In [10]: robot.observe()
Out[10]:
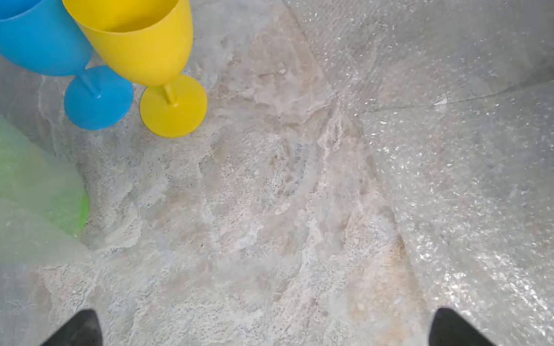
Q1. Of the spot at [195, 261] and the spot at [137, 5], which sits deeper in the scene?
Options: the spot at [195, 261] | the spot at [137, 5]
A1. the spot at [195, 261]

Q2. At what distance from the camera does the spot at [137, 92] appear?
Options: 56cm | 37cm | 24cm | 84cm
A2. 37cm

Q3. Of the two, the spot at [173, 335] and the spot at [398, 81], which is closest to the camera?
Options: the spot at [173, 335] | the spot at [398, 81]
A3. the spot at [173, 335]

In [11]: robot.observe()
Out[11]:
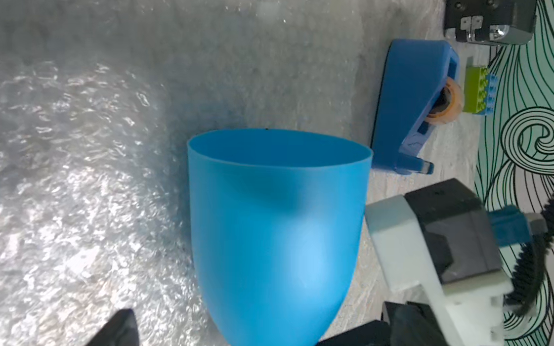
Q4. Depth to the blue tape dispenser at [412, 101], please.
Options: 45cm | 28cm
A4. 28cm

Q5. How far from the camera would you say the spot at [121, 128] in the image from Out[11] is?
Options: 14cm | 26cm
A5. 14cm

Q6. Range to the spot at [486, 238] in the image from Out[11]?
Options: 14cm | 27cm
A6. 14cm

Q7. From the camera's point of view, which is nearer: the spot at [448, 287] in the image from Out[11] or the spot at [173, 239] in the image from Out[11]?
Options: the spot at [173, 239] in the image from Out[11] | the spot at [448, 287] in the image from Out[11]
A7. the spot at [448, 287] in the image from Out[11]

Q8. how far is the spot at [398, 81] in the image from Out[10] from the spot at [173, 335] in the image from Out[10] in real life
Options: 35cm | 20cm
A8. 35cm

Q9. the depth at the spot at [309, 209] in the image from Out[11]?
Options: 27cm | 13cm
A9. 13cm

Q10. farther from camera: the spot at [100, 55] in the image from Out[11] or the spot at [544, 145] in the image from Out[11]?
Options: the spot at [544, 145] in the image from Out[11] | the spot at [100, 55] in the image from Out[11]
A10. the spot at [544, 145] in the image from Out[11]

